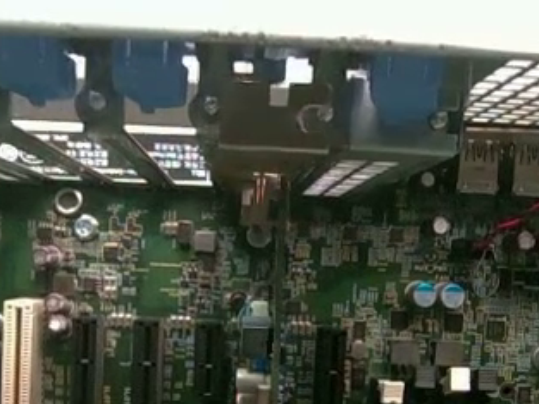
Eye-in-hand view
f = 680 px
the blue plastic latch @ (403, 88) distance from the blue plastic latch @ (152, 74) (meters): 0.041
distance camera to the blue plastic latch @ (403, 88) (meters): 0.110
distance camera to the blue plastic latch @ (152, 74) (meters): 0.111
